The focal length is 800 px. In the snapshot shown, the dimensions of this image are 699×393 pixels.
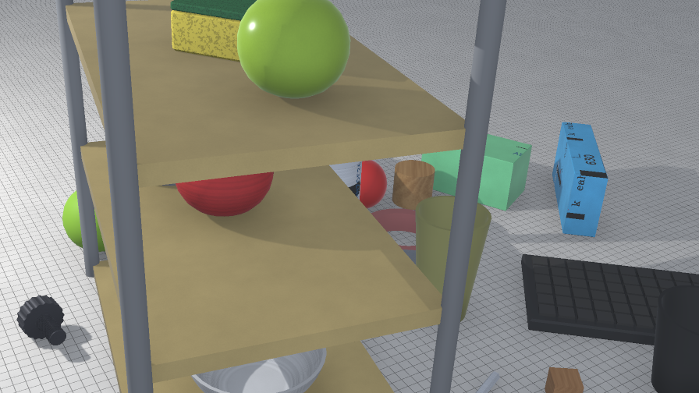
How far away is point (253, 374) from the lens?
27.29 inches

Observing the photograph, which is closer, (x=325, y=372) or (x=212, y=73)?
(x=212, y=73)

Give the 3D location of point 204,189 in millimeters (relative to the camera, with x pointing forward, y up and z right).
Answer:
(627, 5, -113)

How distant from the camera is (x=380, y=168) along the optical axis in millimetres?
995

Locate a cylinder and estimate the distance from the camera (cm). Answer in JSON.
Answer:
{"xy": [412, 183], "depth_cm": 100.3}

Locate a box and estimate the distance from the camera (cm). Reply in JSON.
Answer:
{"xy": [579, 179], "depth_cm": 95.0}

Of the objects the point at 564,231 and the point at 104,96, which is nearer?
the point at 104,96

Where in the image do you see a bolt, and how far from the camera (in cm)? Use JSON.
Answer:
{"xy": [42, 320], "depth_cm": 73.3}

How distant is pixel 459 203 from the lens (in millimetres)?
526

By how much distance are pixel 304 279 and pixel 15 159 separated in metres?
0.66

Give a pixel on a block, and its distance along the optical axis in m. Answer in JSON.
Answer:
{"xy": [563, 380], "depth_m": 0.698}

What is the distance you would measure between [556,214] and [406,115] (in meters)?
0.56

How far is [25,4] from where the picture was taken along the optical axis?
5.876 feet

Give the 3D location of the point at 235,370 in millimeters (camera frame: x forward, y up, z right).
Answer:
(696, -151, -98)

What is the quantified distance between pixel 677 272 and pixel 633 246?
0.08m

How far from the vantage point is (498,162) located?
100.9 cm

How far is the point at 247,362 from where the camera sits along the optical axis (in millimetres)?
522

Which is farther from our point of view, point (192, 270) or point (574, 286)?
point (574, 286)

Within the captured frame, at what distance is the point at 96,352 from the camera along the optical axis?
73.5 cm

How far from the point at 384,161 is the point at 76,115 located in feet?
1.62

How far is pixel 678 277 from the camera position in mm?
876
